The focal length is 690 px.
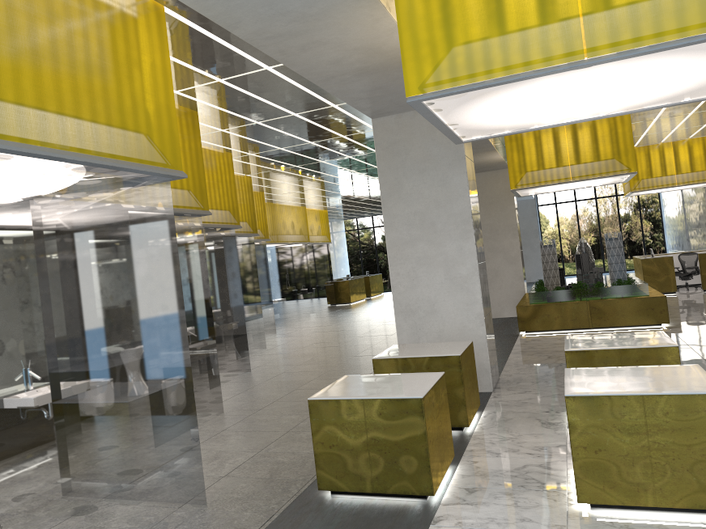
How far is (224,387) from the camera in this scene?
52.7ft

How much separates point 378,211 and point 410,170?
36.4m

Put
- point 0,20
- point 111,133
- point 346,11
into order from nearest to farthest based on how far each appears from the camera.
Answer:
point 0,20
point 111,133
point 346,11

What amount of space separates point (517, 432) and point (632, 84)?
4.98 meters

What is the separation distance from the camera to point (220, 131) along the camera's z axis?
1537 cm

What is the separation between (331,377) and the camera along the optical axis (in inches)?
647

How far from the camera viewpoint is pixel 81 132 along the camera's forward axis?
6122mm

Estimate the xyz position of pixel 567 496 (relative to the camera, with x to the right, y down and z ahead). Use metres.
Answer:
(2.15, 2.40, 7.77)

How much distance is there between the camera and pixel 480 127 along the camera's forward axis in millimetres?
9199

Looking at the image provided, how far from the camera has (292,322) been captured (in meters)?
33.7

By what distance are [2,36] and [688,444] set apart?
698 cm

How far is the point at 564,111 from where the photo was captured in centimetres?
891

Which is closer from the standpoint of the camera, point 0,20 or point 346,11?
point 0,20

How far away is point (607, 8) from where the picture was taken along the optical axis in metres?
6.49

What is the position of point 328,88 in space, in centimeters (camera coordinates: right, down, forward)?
(-39, -273, 1091)

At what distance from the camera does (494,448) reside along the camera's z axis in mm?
9690

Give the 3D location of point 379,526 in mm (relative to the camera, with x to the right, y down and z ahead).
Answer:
(232, 2616, 7079)

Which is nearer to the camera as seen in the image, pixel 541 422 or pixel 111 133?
pixel 111 133

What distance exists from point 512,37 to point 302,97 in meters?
7.25

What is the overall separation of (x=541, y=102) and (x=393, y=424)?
12.6ft

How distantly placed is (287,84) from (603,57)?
6.78 meters

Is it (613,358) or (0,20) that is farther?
(613,358)

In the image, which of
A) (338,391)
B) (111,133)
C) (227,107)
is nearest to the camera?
(111,133)
